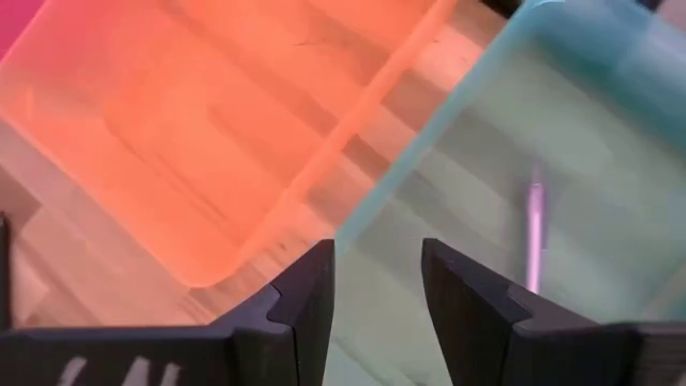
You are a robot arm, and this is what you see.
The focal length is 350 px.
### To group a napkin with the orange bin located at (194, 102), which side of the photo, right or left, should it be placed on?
left

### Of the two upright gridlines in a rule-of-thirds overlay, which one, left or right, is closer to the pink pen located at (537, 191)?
right

